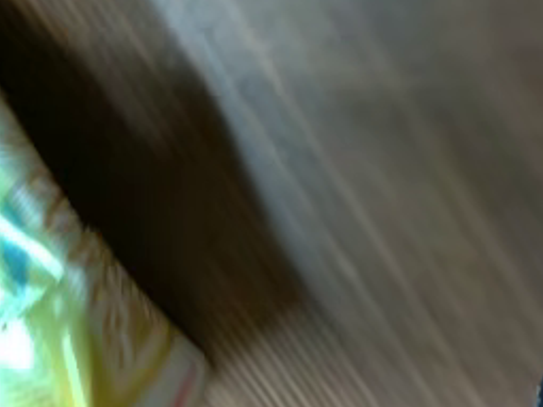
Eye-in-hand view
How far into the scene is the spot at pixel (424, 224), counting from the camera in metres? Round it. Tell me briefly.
Depth: 0.15 m.
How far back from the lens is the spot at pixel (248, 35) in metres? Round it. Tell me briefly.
Its depth is about 0.14 m.
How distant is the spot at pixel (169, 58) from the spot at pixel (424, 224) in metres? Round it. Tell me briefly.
0.07 m or so.
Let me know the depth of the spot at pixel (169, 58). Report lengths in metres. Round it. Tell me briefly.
0.15 m.
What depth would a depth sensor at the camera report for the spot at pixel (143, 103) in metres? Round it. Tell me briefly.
About 0.15 m.
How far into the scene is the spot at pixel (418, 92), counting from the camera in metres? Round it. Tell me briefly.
The spot at pixel (418, 92) sits about 0.14 m away.
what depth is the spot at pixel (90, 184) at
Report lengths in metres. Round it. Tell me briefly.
Estimated at 0.17 m.
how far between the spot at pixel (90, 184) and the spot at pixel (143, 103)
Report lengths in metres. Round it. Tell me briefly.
Estimated: 0.03 m.
